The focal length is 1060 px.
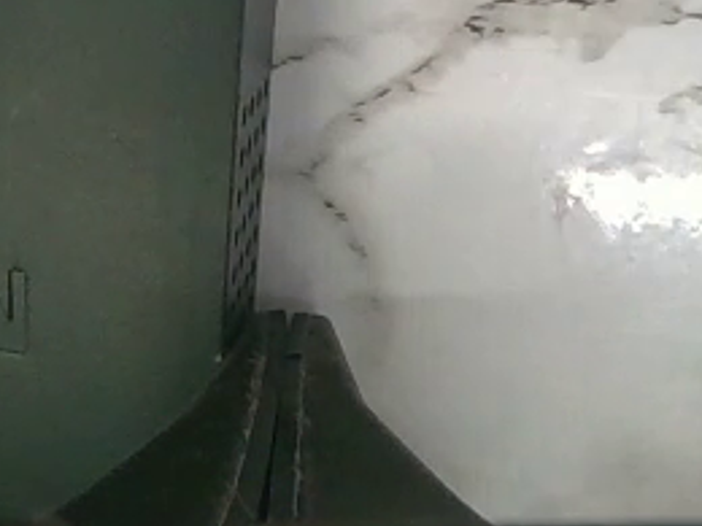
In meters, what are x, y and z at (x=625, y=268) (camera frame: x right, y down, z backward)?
(0.037, 0.001, -0.145)

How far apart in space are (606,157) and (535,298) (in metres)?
0.022

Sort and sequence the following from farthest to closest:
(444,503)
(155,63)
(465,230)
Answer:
(465,230) > (155,63) > (444,503)

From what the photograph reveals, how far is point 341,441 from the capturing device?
0.099 m

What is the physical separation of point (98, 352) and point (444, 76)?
0.187 ft

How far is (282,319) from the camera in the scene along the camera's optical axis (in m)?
0.145

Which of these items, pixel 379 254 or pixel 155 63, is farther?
pixel 379 254

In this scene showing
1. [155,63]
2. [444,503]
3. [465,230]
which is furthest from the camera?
[465,230]

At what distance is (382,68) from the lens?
0.138m

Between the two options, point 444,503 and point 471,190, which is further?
point 471,190

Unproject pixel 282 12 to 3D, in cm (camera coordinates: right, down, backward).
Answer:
(-0.9, -3.3, -13.6)

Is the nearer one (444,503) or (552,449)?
(444,503)

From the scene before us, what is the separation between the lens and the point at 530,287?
0.482 ft

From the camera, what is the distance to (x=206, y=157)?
0.415 ft

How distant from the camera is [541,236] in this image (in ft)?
0.473

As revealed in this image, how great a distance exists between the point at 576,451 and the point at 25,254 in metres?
0.082

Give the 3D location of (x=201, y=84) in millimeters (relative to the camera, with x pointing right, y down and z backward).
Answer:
(-18, -21, -123)

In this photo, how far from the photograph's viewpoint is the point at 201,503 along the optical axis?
85 mm

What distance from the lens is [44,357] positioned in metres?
0.138

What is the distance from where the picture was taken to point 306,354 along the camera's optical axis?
0.419ft

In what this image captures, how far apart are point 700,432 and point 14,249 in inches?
3.85
